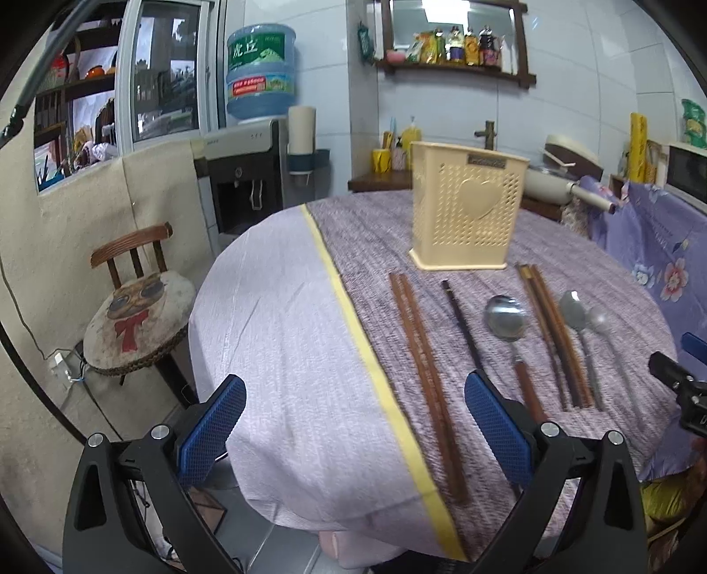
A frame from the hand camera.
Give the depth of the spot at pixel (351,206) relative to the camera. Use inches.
Approximately 23.0 in
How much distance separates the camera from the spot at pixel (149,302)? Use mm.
Approximately 468 mm
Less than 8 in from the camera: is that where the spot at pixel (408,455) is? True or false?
True
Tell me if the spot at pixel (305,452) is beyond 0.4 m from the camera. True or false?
False
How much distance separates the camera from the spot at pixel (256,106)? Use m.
Approximately 0.718 m
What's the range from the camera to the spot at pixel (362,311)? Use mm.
Approximately 261 mm
